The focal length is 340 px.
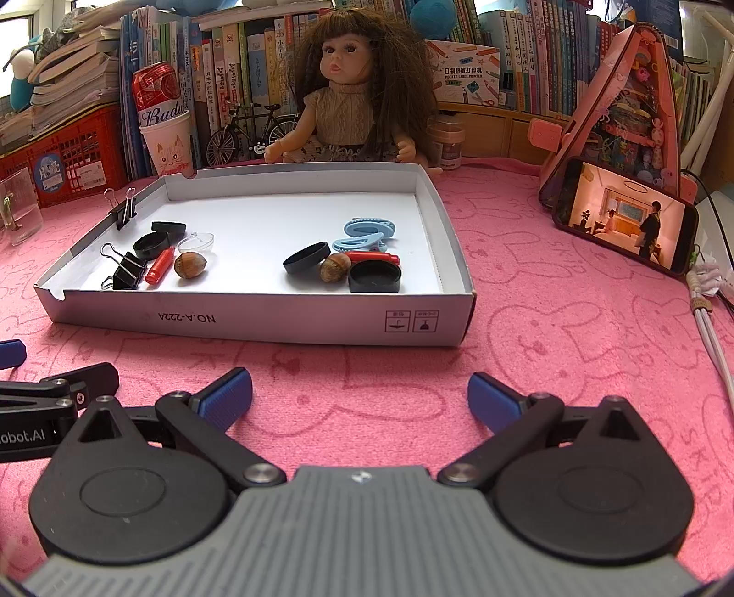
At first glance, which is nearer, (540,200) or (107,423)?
(107,423)

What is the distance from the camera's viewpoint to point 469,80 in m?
0.419

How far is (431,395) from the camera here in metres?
0.158

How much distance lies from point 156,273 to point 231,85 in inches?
14.84

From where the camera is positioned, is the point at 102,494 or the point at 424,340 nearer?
the point at 102,494

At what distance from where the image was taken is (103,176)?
0.435 meters

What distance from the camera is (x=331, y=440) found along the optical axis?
0.456ft

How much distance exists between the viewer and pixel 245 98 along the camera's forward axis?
17.80 inches

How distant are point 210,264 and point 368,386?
0.159 metres

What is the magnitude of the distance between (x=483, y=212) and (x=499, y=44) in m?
0.325

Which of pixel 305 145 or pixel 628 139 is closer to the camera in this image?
pixel 628 139

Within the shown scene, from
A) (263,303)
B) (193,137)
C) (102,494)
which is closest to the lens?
(102,494)

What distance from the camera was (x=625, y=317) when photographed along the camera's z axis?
7.85 inches

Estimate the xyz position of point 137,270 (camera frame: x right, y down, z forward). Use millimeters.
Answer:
(-177, -17, 225)

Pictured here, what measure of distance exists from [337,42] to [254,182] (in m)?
0.194

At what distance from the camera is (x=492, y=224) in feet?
1.009

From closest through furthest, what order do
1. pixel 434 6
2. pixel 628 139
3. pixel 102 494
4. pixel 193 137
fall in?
pixel 102 494 → pixel 628 139 → pixel 434 6 → pixel 193 137

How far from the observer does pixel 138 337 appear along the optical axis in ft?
0.590

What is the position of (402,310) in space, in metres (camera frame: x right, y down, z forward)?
(0.019, 0.008, 0.165)

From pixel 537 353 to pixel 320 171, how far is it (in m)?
0.277

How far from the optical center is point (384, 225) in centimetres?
26.3

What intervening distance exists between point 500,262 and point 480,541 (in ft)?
0.791

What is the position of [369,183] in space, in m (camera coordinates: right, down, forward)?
(0.007, -0.116, 0.350)
